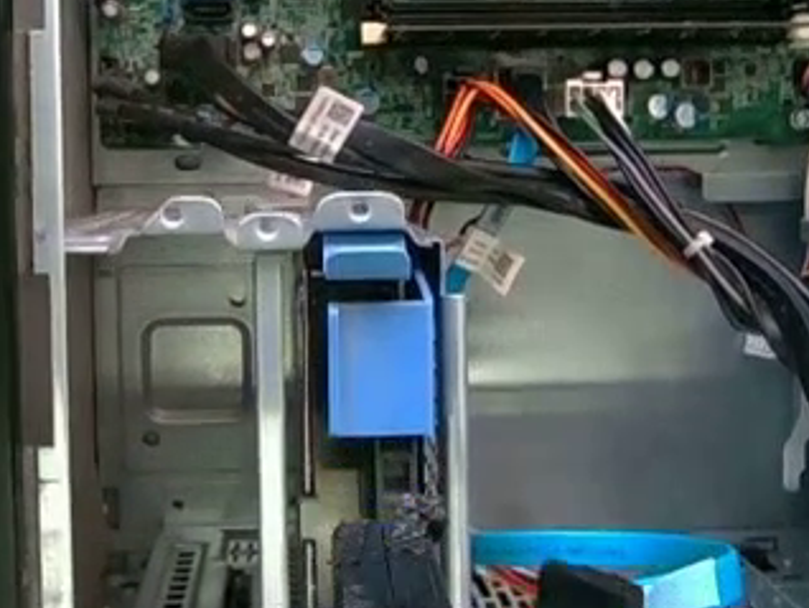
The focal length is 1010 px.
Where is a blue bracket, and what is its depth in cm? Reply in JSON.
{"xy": [382, 342], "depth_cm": 19.7}
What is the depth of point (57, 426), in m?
0.183
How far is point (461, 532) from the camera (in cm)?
20.6
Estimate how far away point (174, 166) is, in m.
0.340
